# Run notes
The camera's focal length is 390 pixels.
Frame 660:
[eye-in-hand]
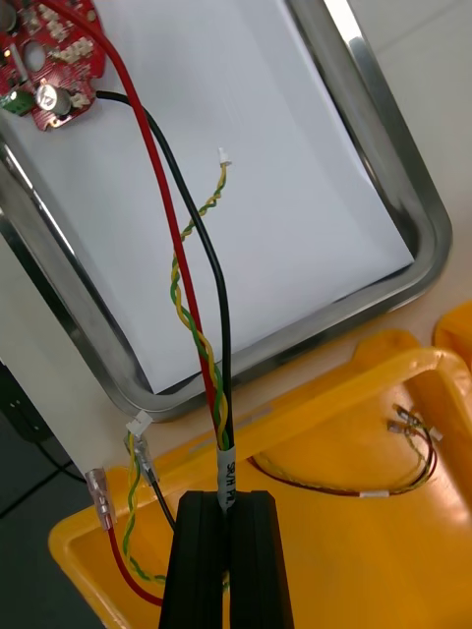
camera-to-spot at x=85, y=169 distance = 27.6 centimeters
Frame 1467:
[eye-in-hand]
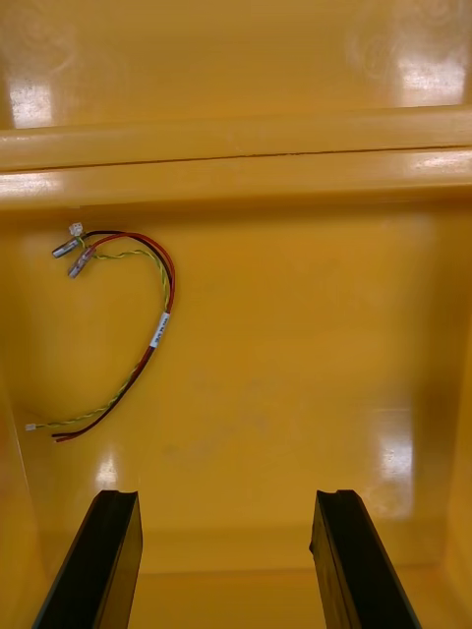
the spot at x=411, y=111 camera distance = 15.3 centimeters
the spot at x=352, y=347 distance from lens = 24.7 centimeters
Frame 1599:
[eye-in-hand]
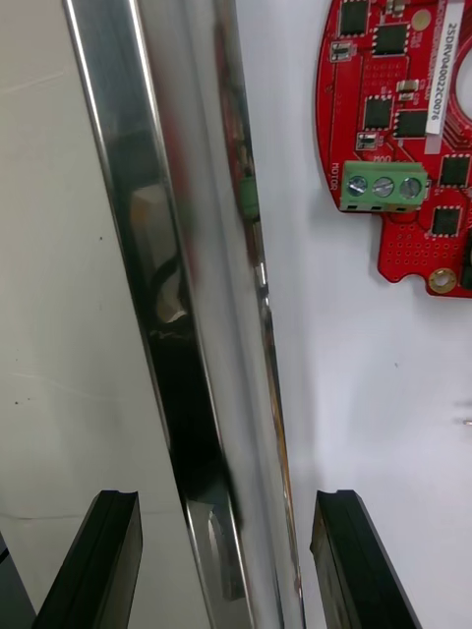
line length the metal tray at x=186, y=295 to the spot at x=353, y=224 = 4.8 centimeters
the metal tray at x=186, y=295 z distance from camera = 7.0 centimeters
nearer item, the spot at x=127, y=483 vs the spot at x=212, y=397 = The spot at x=212, y=397
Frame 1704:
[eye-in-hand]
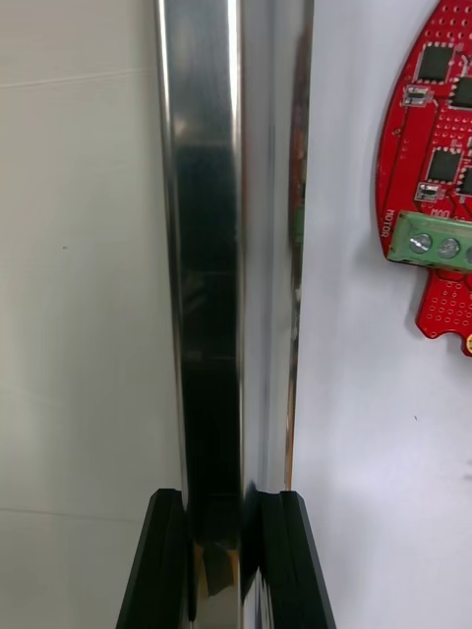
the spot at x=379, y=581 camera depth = 12.8 centimeters
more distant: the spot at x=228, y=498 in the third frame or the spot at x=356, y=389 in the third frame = The spot at x=356, y=389 in the third frame
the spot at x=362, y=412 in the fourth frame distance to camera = 10.7 centimeters
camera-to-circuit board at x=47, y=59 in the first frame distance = 25.4 centimeters
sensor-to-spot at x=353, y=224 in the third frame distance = 9.4 centimeters
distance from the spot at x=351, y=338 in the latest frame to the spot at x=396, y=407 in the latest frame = 2.4 centimeters
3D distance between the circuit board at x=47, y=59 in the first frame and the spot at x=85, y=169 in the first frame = 7.1 centimeters
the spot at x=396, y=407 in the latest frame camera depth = 10.6 centimeters
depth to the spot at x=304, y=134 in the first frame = 26.0 centimeters
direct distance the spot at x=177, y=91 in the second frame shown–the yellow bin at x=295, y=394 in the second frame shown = 19.3 centimeters
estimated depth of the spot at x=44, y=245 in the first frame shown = 27.4 centimeters
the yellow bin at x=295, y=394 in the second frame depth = 25.5 centimeters
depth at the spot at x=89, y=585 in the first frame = 27.8 centimeters
